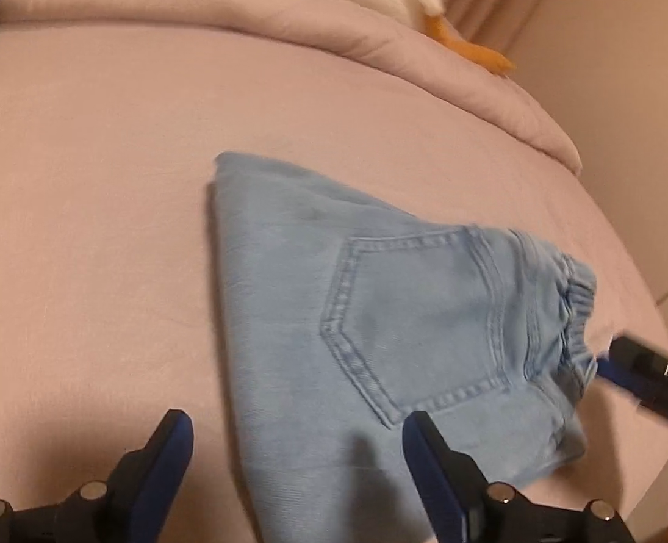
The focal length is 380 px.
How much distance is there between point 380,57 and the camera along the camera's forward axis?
1.634 feet

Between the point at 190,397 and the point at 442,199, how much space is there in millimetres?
270

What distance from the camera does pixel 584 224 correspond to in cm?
52.6

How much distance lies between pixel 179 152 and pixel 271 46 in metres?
0.300

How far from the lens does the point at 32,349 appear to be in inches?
4.26

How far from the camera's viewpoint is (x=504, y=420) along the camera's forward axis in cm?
15.8

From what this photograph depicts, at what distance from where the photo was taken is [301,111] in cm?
31.7

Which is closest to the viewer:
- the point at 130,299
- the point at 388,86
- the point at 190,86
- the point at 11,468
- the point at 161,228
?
the point at 11,468

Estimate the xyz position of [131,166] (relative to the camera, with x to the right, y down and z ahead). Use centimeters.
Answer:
(-11.7, -6.5, 19.1)

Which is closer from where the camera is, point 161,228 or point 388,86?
point 161,228

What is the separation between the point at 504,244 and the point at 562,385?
0.091 meters

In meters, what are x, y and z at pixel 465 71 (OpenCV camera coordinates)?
(0.242, -0.371, 0.580)

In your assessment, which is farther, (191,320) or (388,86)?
(388,86)

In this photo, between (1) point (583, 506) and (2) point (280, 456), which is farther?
(1) point (583, 506)

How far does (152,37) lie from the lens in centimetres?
33.0

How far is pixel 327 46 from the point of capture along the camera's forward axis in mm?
469

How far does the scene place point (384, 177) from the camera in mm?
297

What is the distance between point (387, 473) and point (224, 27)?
52.0 cm

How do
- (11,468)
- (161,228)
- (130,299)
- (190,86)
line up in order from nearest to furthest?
(11,468) < (130,299) < (161,228) < (190,86)

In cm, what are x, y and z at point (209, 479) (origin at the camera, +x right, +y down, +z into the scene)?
(-4.3, 7.3, 11.1)

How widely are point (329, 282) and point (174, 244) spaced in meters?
0.078

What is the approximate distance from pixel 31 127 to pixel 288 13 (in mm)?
377

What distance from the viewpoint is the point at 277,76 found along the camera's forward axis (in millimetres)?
355
